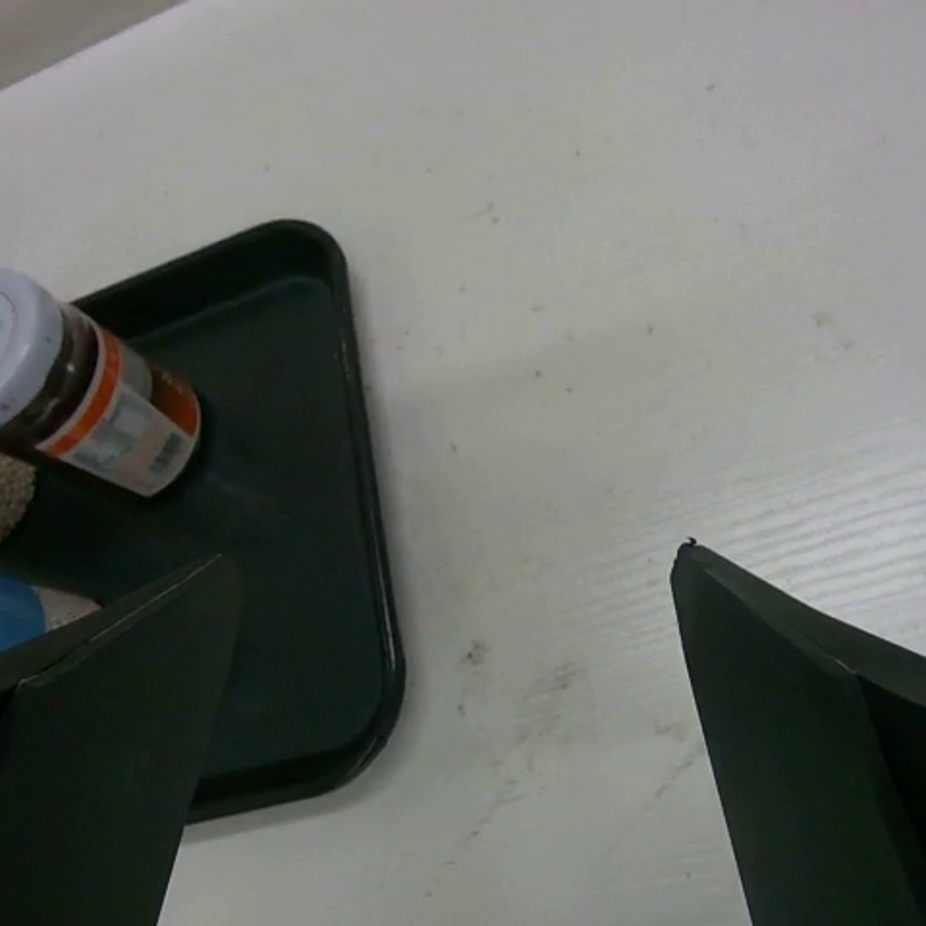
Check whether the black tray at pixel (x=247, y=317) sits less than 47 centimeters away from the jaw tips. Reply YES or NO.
YES
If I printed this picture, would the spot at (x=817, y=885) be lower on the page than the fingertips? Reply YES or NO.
YES
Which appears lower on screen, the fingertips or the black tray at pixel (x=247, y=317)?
the fingertips
